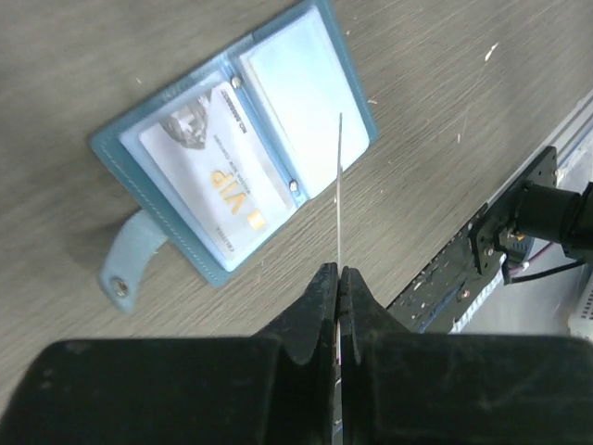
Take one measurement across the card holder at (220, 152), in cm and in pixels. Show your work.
Actual span: about 17.5 cm
Opposite edges: (118, 234), (358, 80)
Span in the image = sqrt((358 - 118)^2 + (234 - 80)^2) = 285 px
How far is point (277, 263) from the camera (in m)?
0.27
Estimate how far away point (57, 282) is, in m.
0.18
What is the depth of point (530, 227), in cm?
46.8
